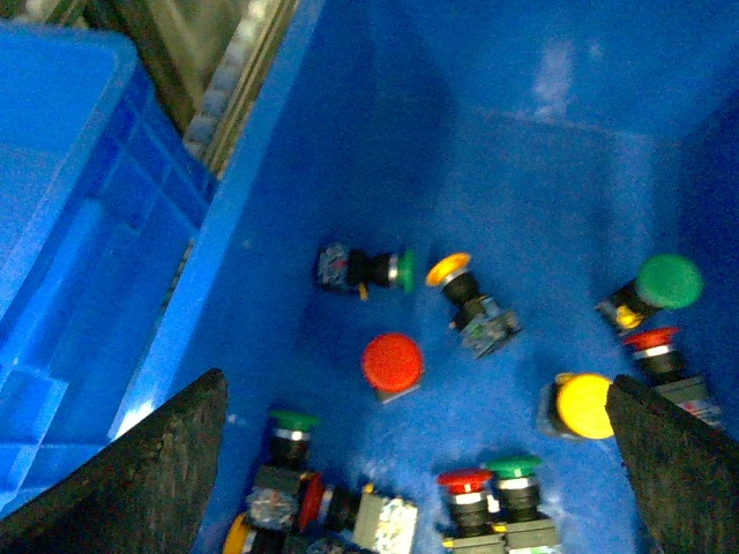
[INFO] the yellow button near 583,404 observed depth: 29 centimetres
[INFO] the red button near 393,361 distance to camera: 29 centimetres
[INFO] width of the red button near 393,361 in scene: 4 centimetres
